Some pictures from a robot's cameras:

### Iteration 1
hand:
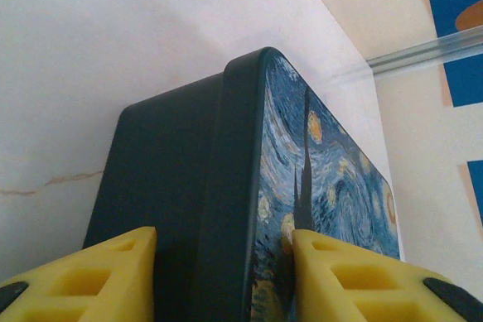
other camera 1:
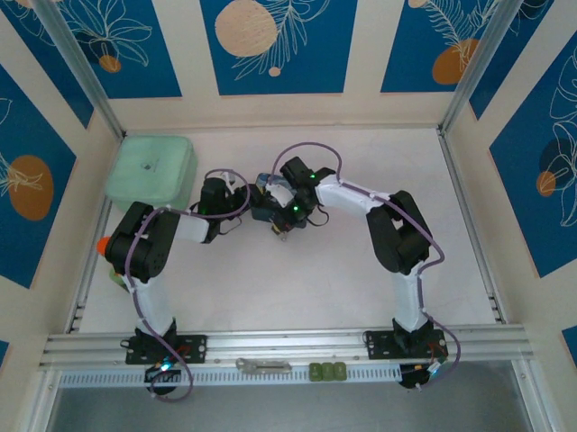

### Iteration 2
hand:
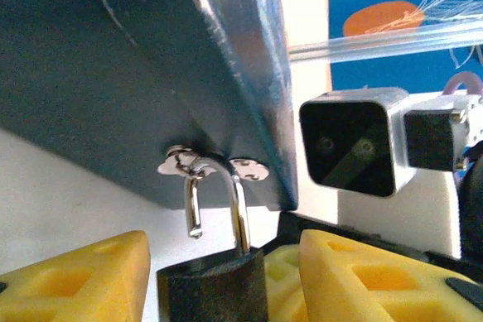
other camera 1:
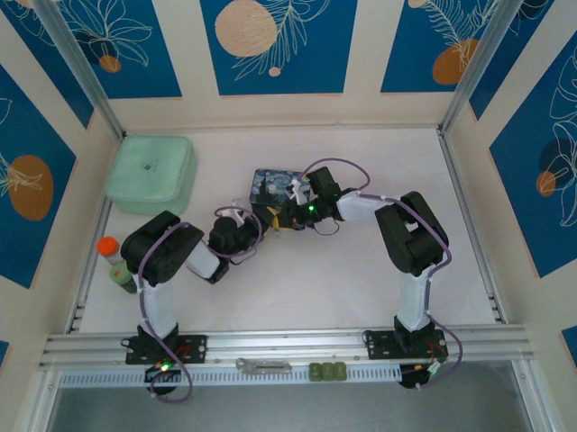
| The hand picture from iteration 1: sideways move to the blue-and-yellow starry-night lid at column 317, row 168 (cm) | 3.3 to the right |
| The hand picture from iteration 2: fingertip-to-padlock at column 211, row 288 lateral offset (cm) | 0.3 to the left |
